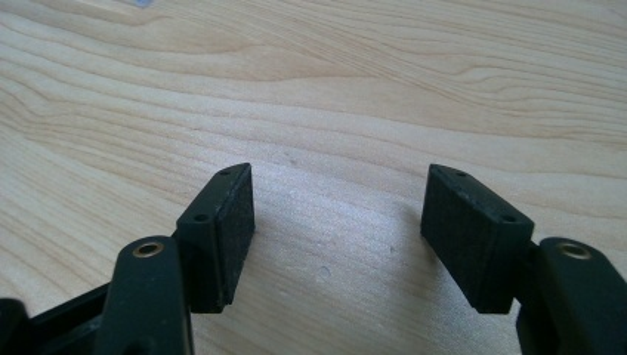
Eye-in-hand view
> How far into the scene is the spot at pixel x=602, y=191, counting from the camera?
roughly 11.3 centimetres
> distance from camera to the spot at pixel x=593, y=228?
roughly 10.6 centimetres
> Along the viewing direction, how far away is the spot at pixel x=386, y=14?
roughly 16.1 centimetres
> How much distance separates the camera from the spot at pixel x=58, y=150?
roughly 12.0 centimetres
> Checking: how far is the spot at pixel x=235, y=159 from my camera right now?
roughly 11.8 centimetres
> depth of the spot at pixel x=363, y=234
roughly 10.4 centimetres
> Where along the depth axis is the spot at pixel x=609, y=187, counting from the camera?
roughly 11.4 centimetres
